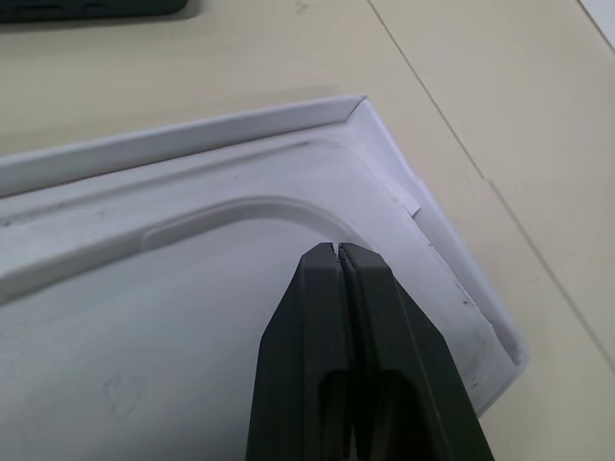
> Order pixel x=195, y=246 and pixel x=158, y=28 by distance to the camera: which is closest? Tell me briefly.
That's pixel x=195, y=246.
> Depth of pixel x=204, y=276 from the viewer? No need to be exact. Tell me briefly.
Close to 9 cm.
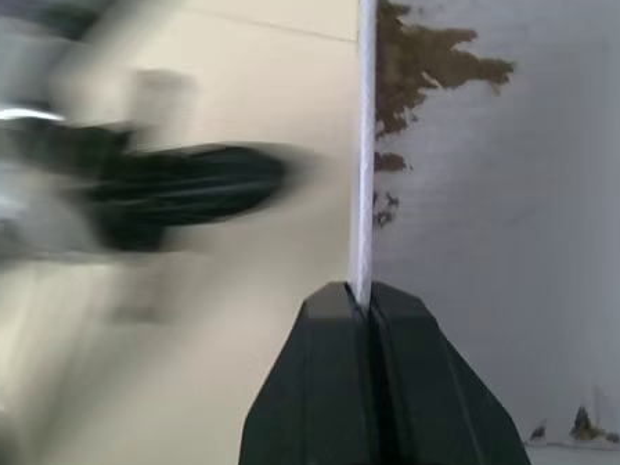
> Order pixel x=303, y=364 and pixel x=529, y=205 by distance to the camera: which is closest? Tell me briefly.
That's pixel x=303, y=364.
> Depth of pixel x=605, y=79 from the viewer? No need to be exact. Tell me briefly.
Close to 13 cm.
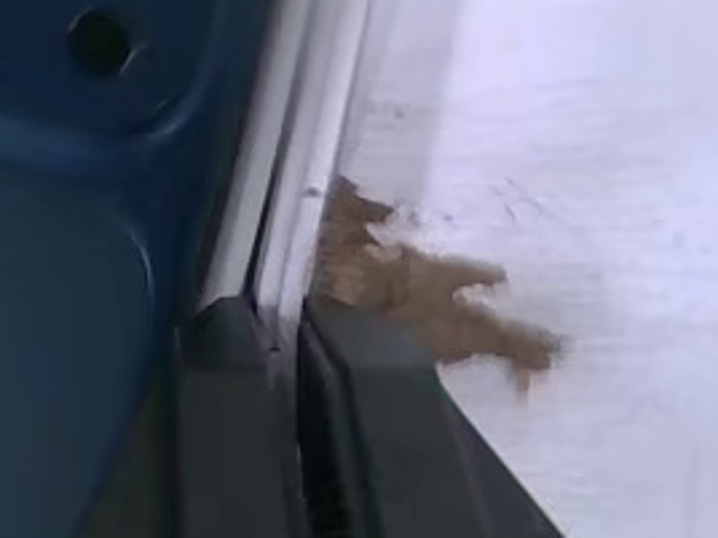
> Depth of pixel x=429, y=325 from the viewer? No need to be exact. Tell me briefly.
Close to 11 cm.
